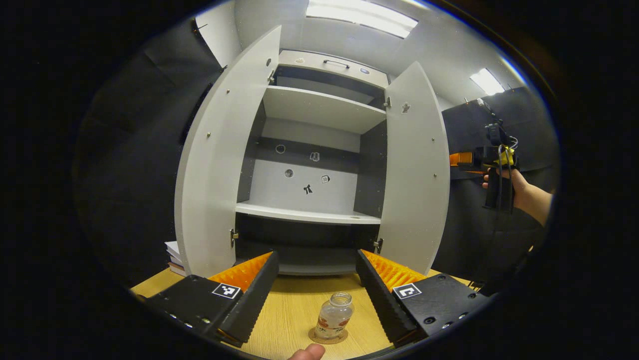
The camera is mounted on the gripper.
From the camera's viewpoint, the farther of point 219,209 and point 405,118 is point 405,118.
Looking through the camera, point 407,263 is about 12.5 inches away.
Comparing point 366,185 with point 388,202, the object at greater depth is point 366,185.
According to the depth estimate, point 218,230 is 10.4 inches from the camera.
